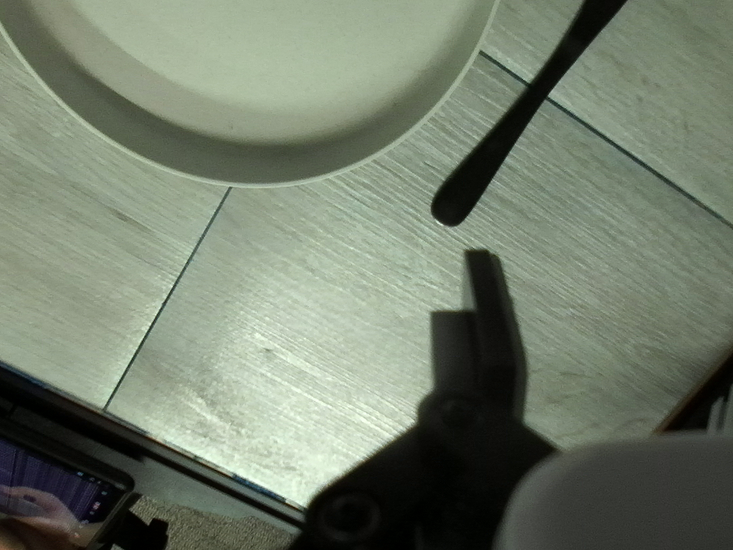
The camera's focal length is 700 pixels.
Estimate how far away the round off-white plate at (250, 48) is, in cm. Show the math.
Physical span ≈ 22.2 cm
Edge pixels: (20, 55), (474, 55)
Span in the image = 474 - 20 = 454 px
Distance from the camera = focal length · physical span / span in the image = 700 · 22.2 / 454 = 34.2 cm
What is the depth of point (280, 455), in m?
0.465
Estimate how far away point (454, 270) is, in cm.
41.6
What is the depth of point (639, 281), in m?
0.421
